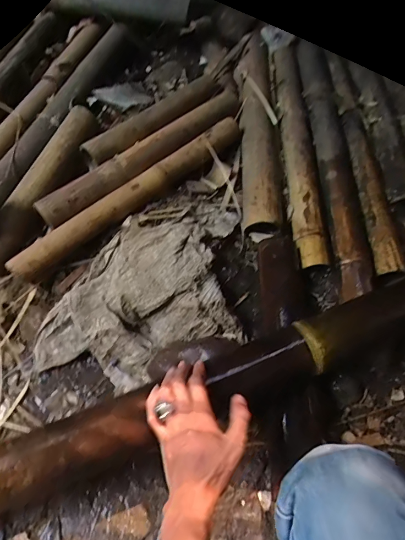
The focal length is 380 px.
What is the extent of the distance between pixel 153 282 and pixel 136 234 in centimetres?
10.2

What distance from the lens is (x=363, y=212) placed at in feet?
2.541

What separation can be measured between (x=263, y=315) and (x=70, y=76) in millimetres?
730

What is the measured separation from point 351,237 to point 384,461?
1.515 feet

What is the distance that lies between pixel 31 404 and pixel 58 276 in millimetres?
237

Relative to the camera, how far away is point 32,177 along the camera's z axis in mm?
794

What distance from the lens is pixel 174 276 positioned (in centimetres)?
70.5

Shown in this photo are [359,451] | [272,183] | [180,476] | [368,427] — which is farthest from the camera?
[272,183]

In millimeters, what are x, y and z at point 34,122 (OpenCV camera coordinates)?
(-378, -331, 865)

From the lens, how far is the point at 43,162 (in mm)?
812

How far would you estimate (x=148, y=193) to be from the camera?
0.790 m

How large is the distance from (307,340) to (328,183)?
0.398m

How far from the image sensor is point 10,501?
18.19 inches

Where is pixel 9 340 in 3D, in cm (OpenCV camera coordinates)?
(-36.4, 13.3, 72.5)

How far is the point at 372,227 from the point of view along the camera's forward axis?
29.71 inches

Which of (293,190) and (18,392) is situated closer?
(18,392)

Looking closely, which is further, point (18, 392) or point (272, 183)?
point (272, 183)

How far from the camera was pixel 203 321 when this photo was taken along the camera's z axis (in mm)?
702

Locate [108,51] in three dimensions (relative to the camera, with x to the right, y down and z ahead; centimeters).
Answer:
(-24.1, -56.0, 98.3)

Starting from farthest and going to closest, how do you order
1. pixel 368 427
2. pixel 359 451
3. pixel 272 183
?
1. pixel 272 183
2. pixel 368 427
3. pixel 359 451

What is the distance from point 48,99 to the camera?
2.944ft

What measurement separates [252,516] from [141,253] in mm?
463

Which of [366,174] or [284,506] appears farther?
[366,174]
